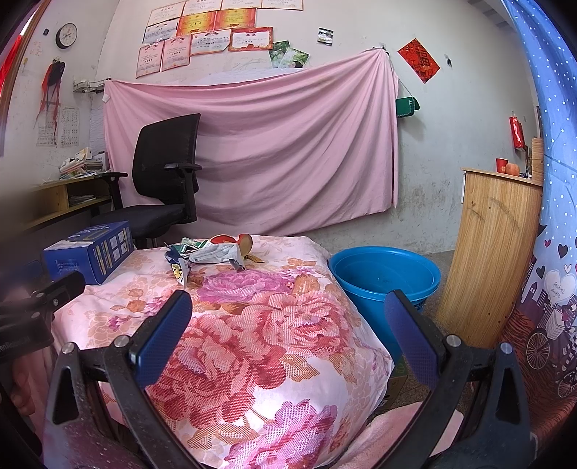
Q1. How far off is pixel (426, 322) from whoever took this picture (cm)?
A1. Its depth is about 7.4cm.

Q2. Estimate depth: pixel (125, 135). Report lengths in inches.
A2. 39.2in.

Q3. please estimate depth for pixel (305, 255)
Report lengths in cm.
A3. 45.0cm.

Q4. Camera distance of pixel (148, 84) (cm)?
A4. Maybe 93.4cm.

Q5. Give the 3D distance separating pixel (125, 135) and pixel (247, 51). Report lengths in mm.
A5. Roughly 920mm.

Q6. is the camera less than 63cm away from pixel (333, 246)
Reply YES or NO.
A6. NO

